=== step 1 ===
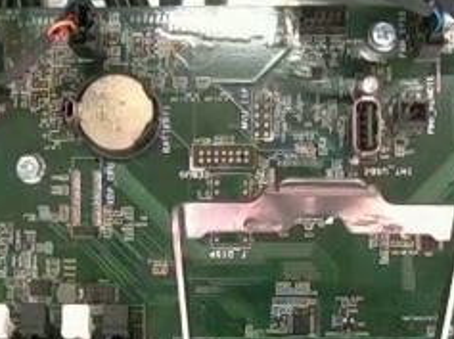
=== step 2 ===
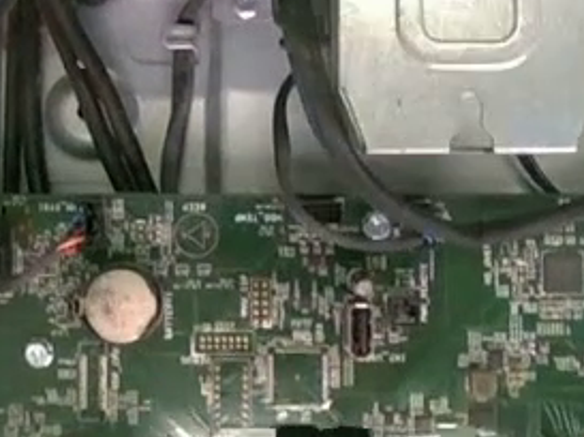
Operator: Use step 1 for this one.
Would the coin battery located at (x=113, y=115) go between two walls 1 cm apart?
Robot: No.
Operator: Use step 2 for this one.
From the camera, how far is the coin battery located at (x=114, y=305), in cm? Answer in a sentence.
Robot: The coin battery located at (x=114, y=305) is at a depth of 23.1 cm.
